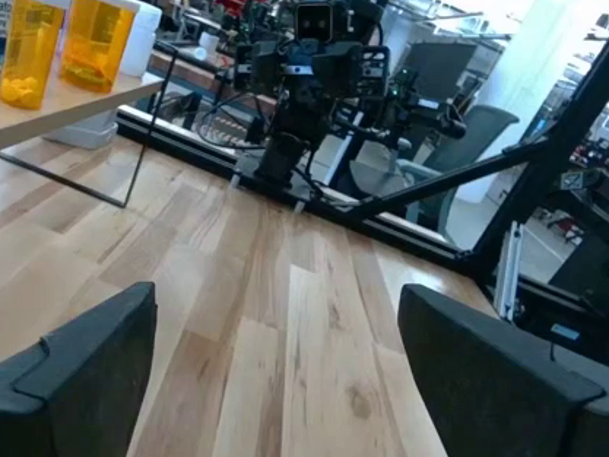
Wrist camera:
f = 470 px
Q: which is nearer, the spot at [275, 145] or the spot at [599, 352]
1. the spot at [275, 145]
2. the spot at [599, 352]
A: 1
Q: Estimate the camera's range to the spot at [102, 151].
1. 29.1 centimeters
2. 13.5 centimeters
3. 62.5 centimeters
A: 3
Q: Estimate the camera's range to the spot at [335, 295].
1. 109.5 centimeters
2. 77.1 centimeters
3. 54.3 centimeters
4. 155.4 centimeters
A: 3
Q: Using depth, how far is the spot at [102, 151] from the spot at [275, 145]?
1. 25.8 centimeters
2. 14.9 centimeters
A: 1
